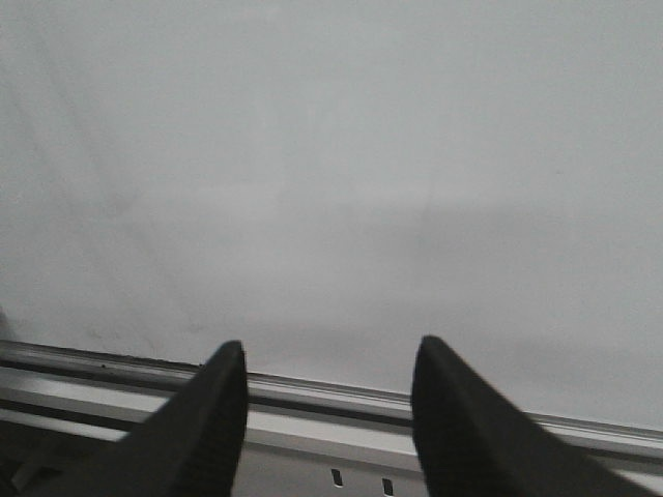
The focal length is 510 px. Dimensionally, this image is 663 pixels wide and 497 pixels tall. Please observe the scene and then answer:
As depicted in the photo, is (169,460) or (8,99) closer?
(169,460)

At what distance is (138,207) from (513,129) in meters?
0.193

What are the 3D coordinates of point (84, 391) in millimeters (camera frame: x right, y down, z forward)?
(-202, 124, 412)

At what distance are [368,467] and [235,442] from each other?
30.3 cm

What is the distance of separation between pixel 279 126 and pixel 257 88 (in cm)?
1.8

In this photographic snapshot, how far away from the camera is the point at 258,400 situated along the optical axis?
360 millimetres

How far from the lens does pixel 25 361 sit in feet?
1.300

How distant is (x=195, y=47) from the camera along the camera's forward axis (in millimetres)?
215

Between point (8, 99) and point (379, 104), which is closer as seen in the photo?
point (379, 104)

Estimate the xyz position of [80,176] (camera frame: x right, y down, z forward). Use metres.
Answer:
(-0.136, -0.033, 0.273)

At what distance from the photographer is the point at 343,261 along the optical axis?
0.847ft

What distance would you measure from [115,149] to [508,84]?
188 millimetres

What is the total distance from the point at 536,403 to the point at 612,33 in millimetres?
194

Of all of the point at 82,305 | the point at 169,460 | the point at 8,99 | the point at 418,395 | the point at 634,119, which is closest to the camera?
the point at 169,460

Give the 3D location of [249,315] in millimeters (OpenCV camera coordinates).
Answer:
(-51, 46, 301)

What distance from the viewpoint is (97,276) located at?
0.317 meters

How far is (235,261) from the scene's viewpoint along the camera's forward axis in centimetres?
27.8

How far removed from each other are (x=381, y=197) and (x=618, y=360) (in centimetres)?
14.1

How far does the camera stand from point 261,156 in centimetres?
23.6

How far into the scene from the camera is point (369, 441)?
34.0cm

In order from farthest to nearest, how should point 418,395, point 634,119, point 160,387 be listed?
point 160,387
point 634,119
point 418,395

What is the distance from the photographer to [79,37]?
227 mm

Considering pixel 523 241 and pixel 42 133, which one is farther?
pixel 42 133
